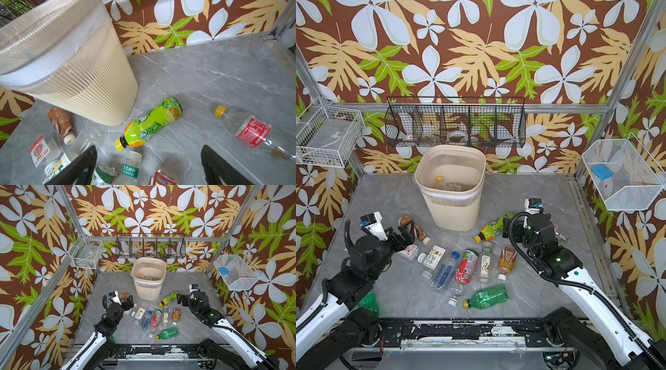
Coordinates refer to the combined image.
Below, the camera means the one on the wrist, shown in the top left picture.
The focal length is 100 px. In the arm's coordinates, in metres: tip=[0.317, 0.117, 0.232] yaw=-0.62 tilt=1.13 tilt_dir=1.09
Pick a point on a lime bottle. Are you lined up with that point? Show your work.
Lime bottle: pixel (152, 125)
Spot straight below the gripper: (172, 166)
Offset right in the picture ≈ -0.036 m
Offset up in the picture ≈ 0.083 m
Picture right, in the arm's axes = (cos(yaw), sin(yaw)) = (cos(-0.62), sin(-0.62)) = (0.814, -0.581)
Picture up, in the arm's axes = (-sin(yaw), cos(yaw)) = (0.581, 0.814)
Move = offset right · picture right + offset up · picture up = -0.036 · (0.814, -0.581) + 0.083 · (0.581, 0.814) = (0.019, 0.088) m
Goal = tip + move = (0.317, 0.117) + (0.019, 0.088) = (0.336, 0.205) m
Distance to move = √(0.019² + 0.088²) = 0.090 m
Lined up (within 0.02 m)? 0.090 ≥ 0.02, so no
